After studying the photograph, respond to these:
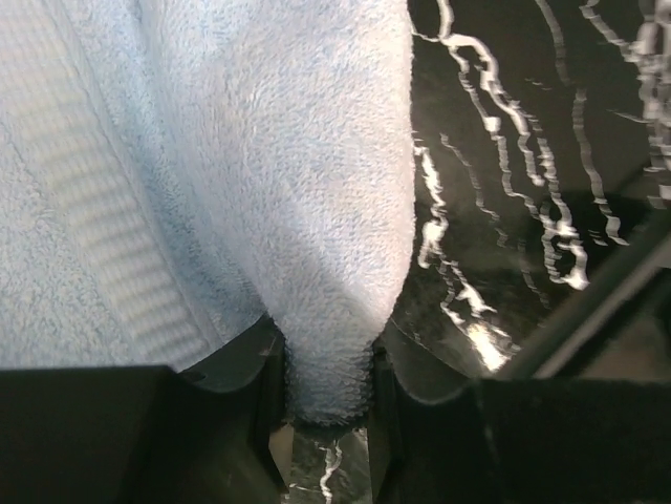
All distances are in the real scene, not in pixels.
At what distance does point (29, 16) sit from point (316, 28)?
0.079 meters

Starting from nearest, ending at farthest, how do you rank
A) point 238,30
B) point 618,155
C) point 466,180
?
point 238,30
point 466,180
point 618,155

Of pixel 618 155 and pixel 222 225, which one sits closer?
pixel 222 225

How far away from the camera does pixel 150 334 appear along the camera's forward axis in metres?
0.120

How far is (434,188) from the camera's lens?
0.175 meters

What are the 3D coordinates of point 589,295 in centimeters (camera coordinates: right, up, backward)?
(13.7, -2.1, -21.9)

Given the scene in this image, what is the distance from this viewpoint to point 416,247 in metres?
0.174

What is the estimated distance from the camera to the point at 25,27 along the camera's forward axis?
0.107 meters

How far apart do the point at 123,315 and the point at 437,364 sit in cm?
8.9

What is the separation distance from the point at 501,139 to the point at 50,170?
0.568 ft

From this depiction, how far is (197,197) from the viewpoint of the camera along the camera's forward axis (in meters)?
0.111

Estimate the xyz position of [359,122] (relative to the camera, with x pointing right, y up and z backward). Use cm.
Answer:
(0.5, 3.2, -9.7)

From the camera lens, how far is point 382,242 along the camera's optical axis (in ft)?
0.327

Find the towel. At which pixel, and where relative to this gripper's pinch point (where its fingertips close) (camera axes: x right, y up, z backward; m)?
[273, 158], offset (-0.013, 0.042, 0.054)

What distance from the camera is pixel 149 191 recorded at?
0.385ft

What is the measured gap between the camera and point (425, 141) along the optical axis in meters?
0.171

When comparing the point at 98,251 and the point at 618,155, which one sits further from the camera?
the point at 618,155

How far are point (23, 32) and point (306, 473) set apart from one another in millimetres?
174
